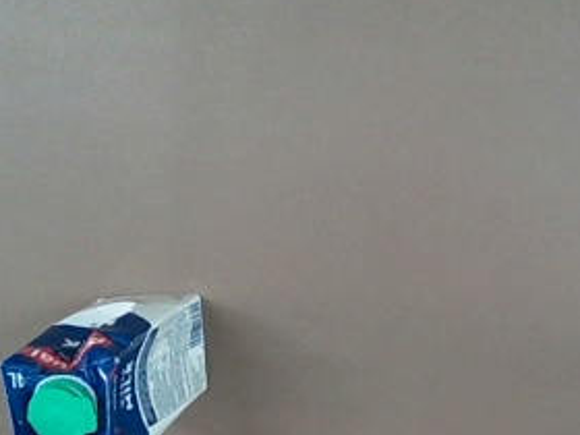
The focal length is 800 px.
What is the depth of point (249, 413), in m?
0.592
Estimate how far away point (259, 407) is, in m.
0.591
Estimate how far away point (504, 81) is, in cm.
53.8
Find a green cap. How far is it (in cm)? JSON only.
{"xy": [61, 413], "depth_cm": 38.8}
